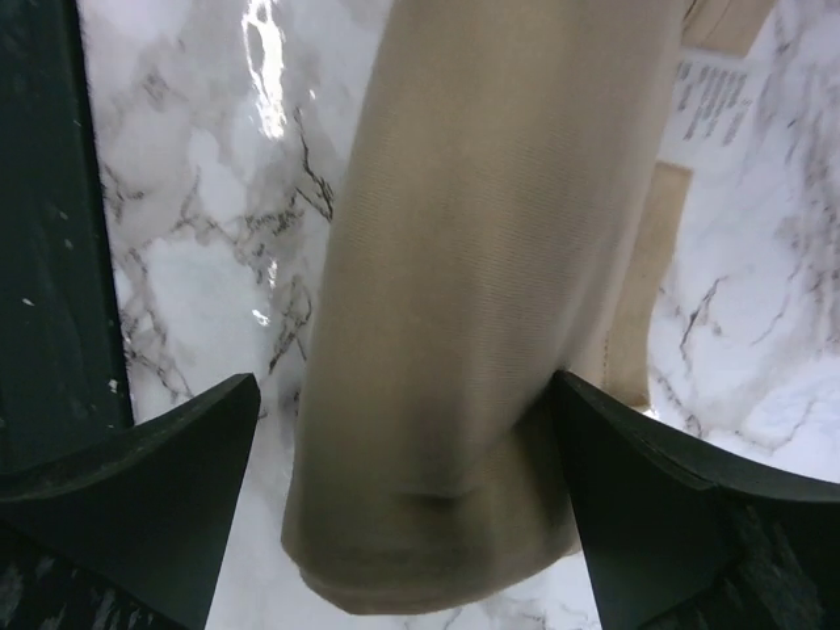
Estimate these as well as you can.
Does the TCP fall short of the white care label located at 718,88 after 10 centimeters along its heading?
no
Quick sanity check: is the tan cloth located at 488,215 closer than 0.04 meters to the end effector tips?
no
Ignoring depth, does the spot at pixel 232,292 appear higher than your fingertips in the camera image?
yes
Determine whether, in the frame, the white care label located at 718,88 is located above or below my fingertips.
above
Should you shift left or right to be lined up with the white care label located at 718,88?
right
